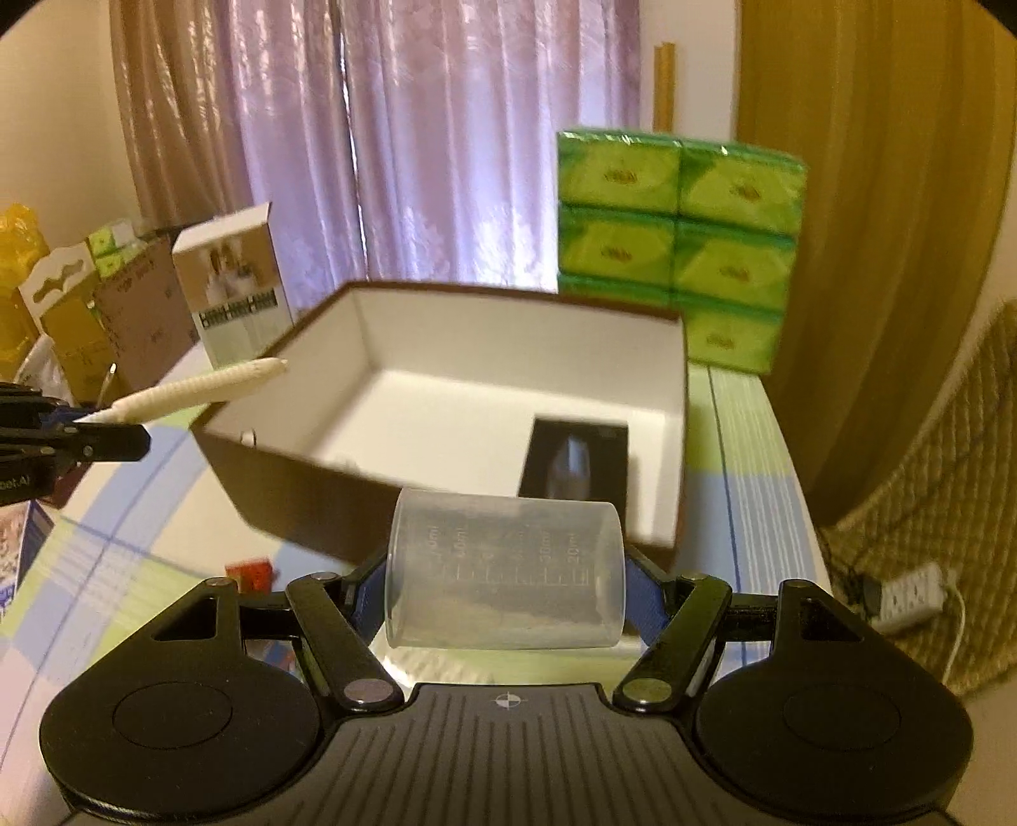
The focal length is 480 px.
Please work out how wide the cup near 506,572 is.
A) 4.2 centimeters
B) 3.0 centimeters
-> A) 4.2 centimeters
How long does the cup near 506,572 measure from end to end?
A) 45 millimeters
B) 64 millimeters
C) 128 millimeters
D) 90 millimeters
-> B) 64 millimeters
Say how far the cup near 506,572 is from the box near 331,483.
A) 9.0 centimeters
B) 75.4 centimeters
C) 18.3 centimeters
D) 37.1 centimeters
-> C) 18.3 centimeters
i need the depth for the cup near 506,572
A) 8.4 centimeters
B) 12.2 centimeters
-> B) 12.2 centimeters
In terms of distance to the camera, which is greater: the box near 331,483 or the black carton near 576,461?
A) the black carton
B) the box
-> A) the black carton
